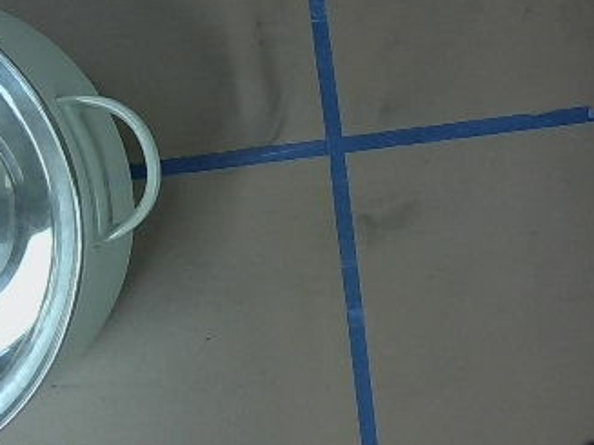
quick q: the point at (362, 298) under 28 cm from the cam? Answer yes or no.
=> no
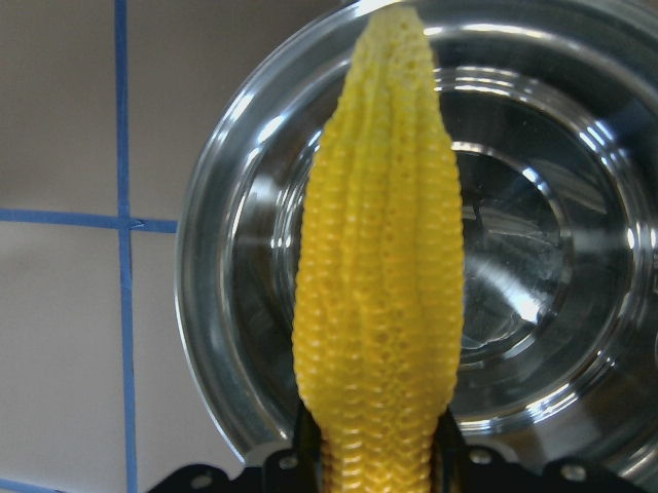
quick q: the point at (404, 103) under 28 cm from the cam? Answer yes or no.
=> yes
